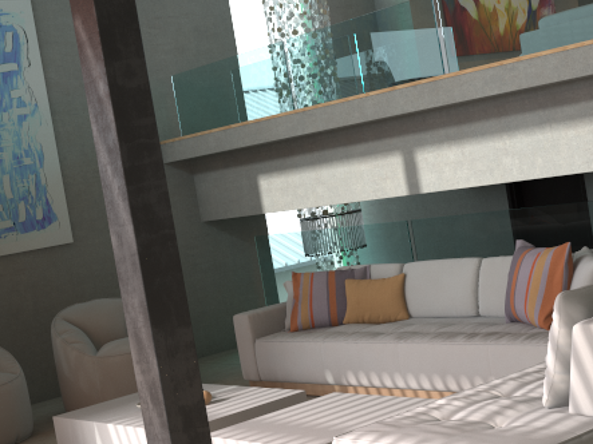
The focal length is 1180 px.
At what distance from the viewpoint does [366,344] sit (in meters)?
7.33

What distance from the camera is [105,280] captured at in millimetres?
10124

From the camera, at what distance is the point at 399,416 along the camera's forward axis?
16.4 feet

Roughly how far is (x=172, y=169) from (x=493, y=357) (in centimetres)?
483

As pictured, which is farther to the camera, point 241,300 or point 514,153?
point 241,300

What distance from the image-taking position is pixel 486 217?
869cm

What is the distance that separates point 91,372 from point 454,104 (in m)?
3.17

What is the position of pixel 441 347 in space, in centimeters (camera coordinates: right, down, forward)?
(83, 72, 680)

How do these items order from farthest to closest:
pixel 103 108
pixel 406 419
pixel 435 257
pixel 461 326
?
pixel 435 257
pixel 461 326
pixel 406 419
pixel 103 108

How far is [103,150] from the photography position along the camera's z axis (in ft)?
10.0

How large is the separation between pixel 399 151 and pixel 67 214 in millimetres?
3013

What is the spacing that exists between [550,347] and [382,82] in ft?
13.4

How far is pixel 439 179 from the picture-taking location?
8.29m

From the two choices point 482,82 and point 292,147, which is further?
point 292,147

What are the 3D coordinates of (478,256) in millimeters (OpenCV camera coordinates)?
(1364, 255, 8822)

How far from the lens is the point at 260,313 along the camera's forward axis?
329 inches

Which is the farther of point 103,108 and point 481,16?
point 481,16

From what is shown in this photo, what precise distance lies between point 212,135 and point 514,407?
5.51m

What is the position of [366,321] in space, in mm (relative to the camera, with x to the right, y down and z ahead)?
(477, 681, 8074)

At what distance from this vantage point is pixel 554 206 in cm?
817

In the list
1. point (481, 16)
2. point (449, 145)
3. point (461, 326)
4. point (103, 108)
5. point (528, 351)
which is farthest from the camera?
point (449, 145)

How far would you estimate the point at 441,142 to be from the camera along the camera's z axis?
27.0ft

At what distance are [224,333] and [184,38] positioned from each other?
2716 millimetres
